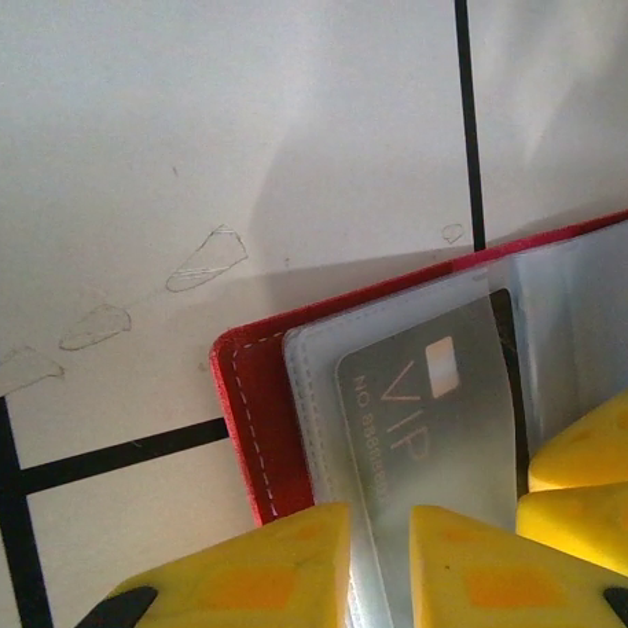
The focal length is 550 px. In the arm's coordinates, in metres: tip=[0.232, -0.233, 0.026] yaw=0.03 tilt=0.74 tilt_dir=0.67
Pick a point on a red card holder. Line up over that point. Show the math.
Red card holder: at (249, 367)
Going straight down, the gripper lands at: (364, 523)
Offset right in the image: about -0.019 m
Offset up in the image: about 0.029 m
Image right, in the arm's axes = (cos(yaw), sin(yaw)) = (cos(0.03), sin(0.03)) = (1.000, 0.030)
Image up, in the arm's axes = (-sin(yaw), cos(yaw)) = (-0.030, 1.000)
Move = offset right * image right + offset up * image up = -0.019 * (1.000, 0.030) + 0.029 * (-0.030, 1.000) = (-0.020, 0.028) m
Target = tip + move = (0.232, -0.233) + (-0.020, 0.028) = (0.212, -0.205) m
Distance to move = sqrt((-0.020)^2 + 0.028^2) = 0.034 m
Lined up before the move (within 0.02 m)? 0.034 >= 0.02, so no
